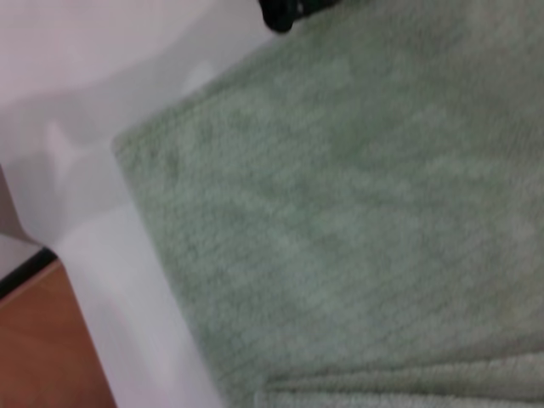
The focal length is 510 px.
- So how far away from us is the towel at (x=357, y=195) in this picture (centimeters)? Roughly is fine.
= 33
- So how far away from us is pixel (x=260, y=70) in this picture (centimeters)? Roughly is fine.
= 39
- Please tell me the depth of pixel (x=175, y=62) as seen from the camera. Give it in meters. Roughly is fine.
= 0.43
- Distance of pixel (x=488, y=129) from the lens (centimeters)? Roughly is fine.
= 32
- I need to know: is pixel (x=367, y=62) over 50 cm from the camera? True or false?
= false
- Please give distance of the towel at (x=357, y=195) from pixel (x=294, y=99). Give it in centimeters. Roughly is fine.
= 9
